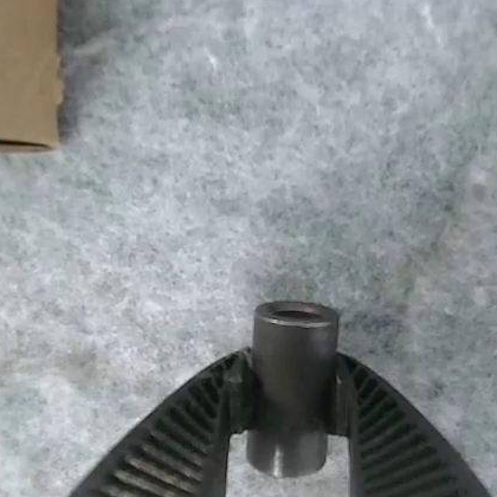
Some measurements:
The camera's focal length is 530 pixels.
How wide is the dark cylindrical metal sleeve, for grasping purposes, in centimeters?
~1.5 cm
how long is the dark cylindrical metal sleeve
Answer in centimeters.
~3.8 cm
